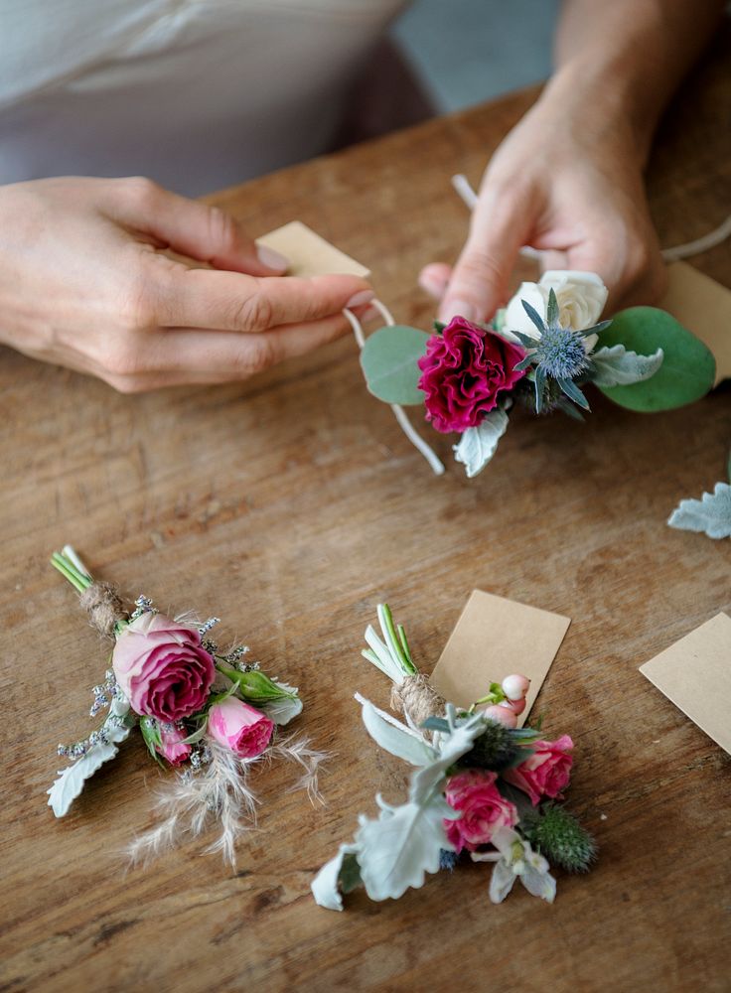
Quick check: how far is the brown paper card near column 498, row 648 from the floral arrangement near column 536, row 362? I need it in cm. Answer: Approximately 10 centimeters
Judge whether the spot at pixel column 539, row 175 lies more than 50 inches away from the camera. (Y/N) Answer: N
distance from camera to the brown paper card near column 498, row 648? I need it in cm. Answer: Approximately 45 centimeters
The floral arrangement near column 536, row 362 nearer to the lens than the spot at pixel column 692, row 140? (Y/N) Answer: Y
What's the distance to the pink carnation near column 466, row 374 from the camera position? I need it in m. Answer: Approximately 0.45 meters
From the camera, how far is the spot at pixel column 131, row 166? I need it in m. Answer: Approximately 0.60 meters
